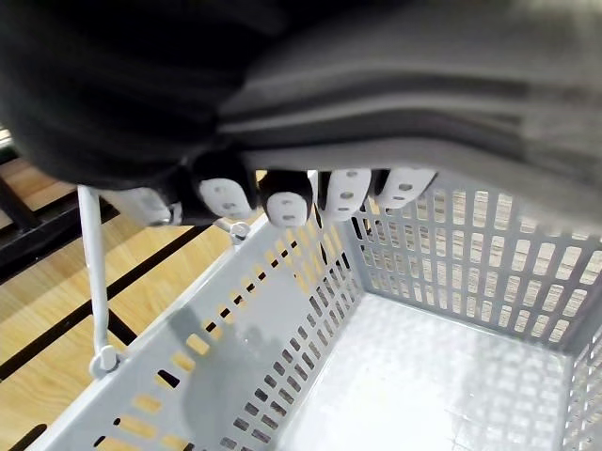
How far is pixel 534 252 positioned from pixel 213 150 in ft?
0.817

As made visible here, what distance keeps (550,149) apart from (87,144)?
3.37 inches

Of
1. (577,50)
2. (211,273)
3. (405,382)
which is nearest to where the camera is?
(577,50)

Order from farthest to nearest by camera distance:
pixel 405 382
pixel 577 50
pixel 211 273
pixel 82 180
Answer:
pixel 405 382, pixel 211 273, pixel 82 180, pixel 577 50

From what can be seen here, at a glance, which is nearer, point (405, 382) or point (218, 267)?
point (218, 267)

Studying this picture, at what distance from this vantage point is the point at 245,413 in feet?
0.740

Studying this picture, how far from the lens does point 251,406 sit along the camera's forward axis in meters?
0.230

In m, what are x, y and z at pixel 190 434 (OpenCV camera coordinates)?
(-0.068, 0.131, 0.187)

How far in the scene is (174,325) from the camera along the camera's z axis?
0.540 ft

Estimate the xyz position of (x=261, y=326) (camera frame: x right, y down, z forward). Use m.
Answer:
(-0.026, 0.073, 0.232)

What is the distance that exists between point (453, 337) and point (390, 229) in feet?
0.435

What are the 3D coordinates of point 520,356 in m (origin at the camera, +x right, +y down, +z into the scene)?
(0.210, 0.111, 0.261)

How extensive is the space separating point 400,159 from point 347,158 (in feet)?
0.037

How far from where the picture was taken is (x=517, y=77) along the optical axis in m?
0.043

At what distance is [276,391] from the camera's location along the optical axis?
0.253 meters

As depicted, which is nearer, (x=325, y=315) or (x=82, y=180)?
(x=82, y=180)

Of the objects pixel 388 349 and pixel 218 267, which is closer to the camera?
pixel 218 267

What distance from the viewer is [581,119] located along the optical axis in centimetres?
4.4

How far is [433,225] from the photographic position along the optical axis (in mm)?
245

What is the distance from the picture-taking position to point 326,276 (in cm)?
29.3

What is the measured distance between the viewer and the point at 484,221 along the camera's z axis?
21.9 centimetres

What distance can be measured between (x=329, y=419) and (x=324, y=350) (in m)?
0.063

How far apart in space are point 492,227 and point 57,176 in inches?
10.17
